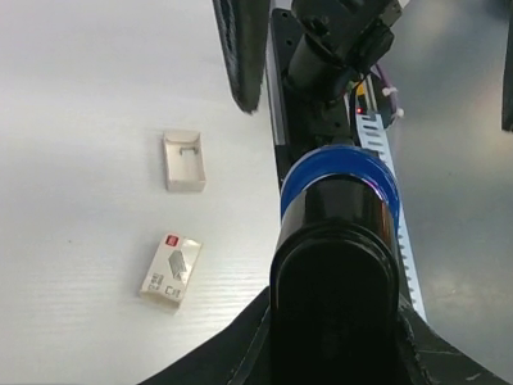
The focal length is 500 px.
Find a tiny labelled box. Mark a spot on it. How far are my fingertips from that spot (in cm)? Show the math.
Where the fingertips would meet: at (331, 304), depth ≈ 14.9 cm
Tiny labelled box: at (175, 258), depth ≈ 37.8 cm
Ahead = object depth − fingertip depth = 37.8 − 14.9 = 22.9 cm
Right of the fingertips ≈ -11.7 cm
Down from the fingertips ≈ -0.5 cm
Distance = √(ahead² + right² + down²) = √(22.9² + (-11.7)² + (-0.5)²) = 25.7 cm
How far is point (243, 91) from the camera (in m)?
0.141
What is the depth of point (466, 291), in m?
0.503
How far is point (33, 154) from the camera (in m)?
0.382
